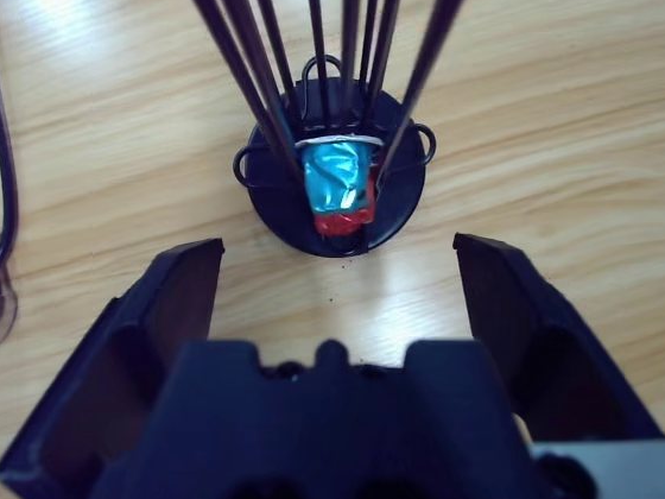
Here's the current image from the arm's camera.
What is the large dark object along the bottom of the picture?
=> The gripper
how far away is point (508,225) from the camera in this shot
Use a full sentence.
=> From the lens, point (508,225) is about 22.4 cm away.
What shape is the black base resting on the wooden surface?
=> Round, like a disc
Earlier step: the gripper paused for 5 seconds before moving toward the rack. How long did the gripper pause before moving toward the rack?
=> 5 seconds
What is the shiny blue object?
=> A foil-wrapped capsule
The capsule holder at (337,183) or point (258,257), farther from camera? Use a full sentence.
=> In this photo, of the capsule holder at (337,183) and point (258,257), the more distant one is point (258,257).
